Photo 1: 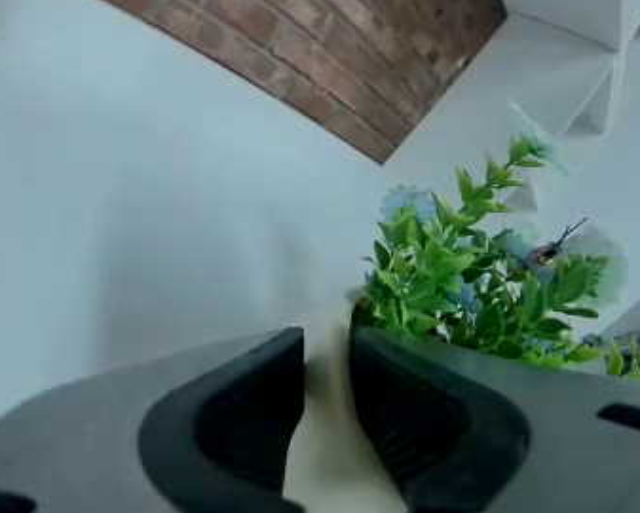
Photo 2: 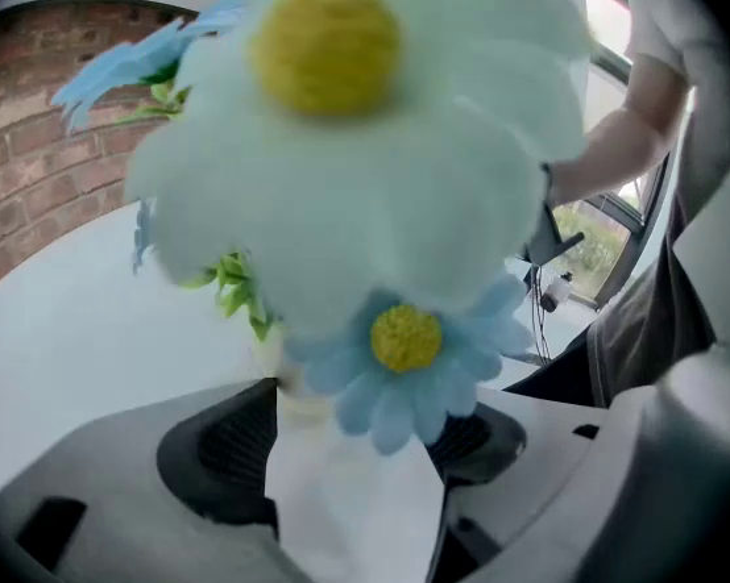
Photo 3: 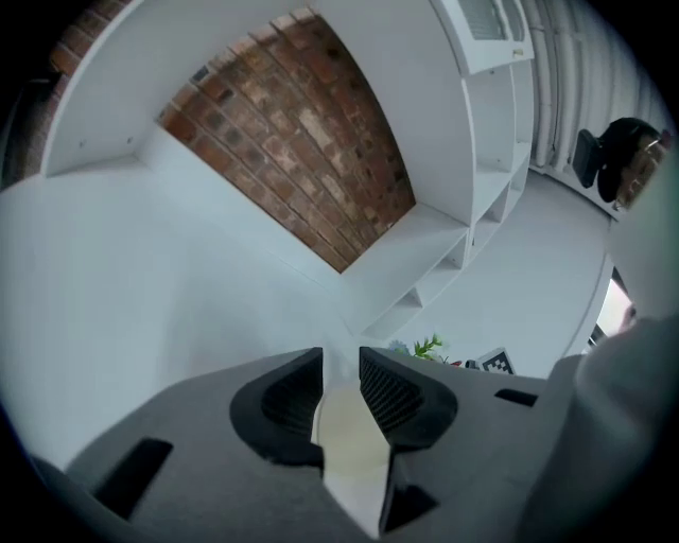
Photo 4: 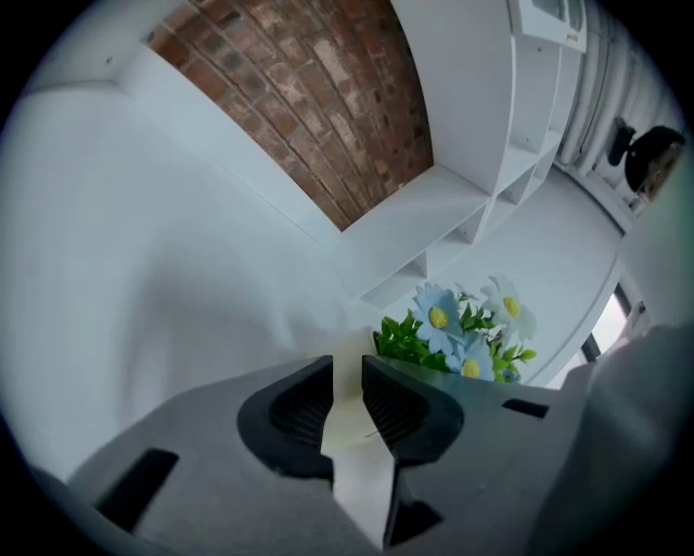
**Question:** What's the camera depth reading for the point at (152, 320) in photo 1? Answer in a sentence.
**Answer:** The point at (152, 320) in photo 1 lies at roughly 15cm from the camera.

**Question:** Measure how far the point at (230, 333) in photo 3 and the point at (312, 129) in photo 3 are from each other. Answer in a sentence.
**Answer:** The estimated distance from the point at (312, 129) in photo 3 to the point at (230, 333) in photo 3 is 50cm.

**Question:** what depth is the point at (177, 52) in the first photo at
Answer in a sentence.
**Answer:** The range from the camera to the point at (177, 52) in the first photo is 27cm.

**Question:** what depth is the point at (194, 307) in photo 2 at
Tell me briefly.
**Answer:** The point at (194, 307) in photo 2 sits 17cm from the camera.

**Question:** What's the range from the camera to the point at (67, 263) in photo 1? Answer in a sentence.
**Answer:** The point at (67, 263) in photo 1 has a depth from the camera of 13cm.

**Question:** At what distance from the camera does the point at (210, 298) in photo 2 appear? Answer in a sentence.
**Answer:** The z-distance from the camera to the point at (210, 298) in photo 2 is 19cm.

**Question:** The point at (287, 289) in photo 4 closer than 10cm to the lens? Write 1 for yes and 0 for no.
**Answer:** 0

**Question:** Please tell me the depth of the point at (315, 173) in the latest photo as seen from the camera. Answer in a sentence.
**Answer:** The photo places the point at (315, 173) in the latest photo at a depth of 43cm.

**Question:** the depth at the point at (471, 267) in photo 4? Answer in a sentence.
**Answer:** The camera depth at the point at (471, 267) in photo 4 is 58cm.

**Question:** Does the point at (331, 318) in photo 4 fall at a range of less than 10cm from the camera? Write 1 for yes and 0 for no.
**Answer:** 0

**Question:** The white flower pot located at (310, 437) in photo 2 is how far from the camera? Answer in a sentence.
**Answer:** The depth of the white flower pot located at (310, 437) in photo 2 is 11cm.

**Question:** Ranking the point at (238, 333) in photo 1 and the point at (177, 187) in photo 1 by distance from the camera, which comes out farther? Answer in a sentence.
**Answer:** Of the point at (238, 333) in photo 1 and the point at (177, 187) in photo 1, the one with the larger depth is the point at (177, 187) in photo 1.

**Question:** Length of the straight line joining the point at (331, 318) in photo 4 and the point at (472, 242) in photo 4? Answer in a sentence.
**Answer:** Measured point to point, the point at (331, 318) in photo 4 and the point at (472, 242) in photo 4 are 64cm apart.

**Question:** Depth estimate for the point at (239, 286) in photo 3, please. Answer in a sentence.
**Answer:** The camera depth at the point at (239, 286) in photo 3 is 24cm.

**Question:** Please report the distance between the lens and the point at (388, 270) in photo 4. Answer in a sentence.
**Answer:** Relative to the camera, the point at (388, 270) in photo 4 sits at a depth of 43cm.

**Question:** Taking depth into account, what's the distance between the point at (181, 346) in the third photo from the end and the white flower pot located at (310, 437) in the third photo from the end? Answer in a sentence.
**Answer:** The straight-line distance between the point at (181, 346) in the third photo from the end and the white flower pot located at (310, 437) in the third photo from the end is 14cm.

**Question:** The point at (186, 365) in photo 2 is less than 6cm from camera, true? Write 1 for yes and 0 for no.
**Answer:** 0

